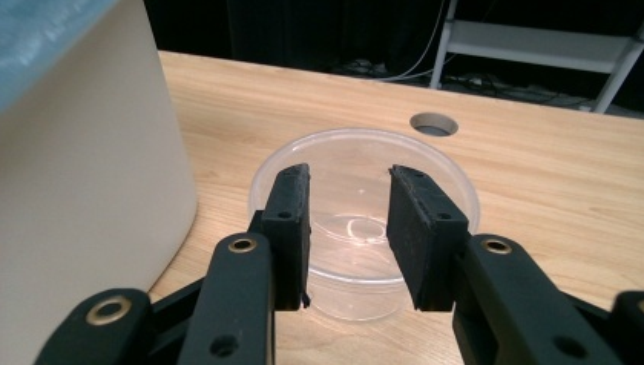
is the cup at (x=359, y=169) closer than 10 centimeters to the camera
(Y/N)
N
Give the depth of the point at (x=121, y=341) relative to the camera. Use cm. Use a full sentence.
From where the picture was taken, the point at (x=121, y=341) is about 4.9 centimeters away.
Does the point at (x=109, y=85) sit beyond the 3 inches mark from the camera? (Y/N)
Y
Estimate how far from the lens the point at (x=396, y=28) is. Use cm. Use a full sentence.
Relative to the camera, the point at (x=396, y=28) sits at a depth of 181.0 centimeters.
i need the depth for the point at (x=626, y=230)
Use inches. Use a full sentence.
From the lens, the point at (x=626, y=230) is about 9.5 inches away.
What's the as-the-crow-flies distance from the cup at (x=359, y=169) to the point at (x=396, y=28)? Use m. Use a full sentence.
The straight-line distance between the cup at (x=359, y=169) and the point at (x=396, y=28) is 1.831 meters.
